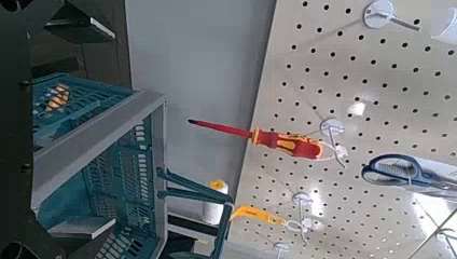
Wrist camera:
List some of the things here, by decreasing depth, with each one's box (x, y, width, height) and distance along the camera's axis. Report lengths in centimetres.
- white pegboard hook: [273, 242, 16, 17]; 57.5 cm
- white pegboard hook: [287, 192, 26, 54]; 48.6 cm
- yellow utility knife: [230, 205, 57, 21]; 44.4 cm
- white pegboard hook: [320, 118, 27, 50]; 39.7 cm
- teal plastic basket: [33, 74, 125, 185]; 38.9 cm
- red yellow screwdriver: [189, 120, 134, 40]; 33.3 cm
- blue handled scissors: [361, 154, 96, 37]; 31.3 cm
- white pegboard hook: [364, 0, 57, 31]; 30.5 cm

